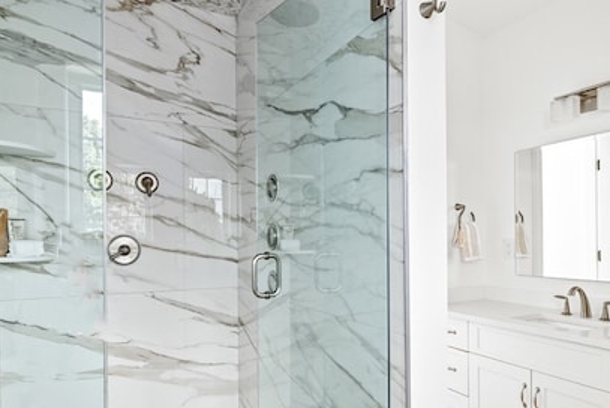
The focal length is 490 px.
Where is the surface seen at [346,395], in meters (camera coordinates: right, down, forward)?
(0.15, 0.66, 1.65)

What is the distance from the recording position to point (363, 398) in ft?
5.20

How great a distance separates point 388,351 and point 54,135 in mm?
1140

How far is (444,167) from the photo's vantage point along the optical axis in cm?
158

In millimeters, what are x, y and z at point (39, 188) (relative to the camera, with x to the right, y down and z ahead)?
(-691, -38, 1313)

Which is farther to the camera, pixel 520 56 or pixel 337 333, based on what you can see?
pixel 520 56

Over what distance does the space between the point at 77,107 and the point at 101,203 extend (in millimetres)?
270

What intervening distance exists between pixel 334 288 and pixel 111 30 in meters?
1.82

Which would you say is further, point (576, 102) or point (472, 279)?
point (472, 279)

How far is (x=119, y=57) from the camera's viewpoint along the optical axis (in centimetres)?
261

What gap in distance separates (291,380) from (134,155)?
1.41 m

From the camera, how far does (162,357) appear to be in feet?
8.52

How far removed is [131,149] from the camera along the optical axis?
2578 mm

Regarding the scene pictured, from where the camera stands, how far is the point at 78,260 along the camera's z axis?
4.55 feet

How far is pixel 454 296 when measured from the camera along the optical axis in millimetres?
3151

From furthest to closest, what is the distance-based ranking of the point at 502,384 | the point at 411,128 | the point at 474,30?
the point at 474,30 > the point at 502,384 > the point at 411,128

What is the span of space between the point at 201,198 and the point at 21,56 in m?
1.46

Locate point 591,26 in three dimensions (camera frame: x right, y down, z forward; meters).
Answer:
(1.57, -0.97, 2.70)

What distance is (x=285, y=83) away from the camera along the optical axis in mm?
2086

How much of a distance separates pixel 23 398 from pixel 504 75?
313cm

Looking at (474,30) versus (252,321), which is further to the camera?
(474,30)

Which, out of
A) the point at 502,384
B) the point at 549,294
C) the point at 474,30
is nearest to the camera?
the point at 502,384

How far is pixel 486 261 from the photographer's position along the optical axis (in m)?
3.25
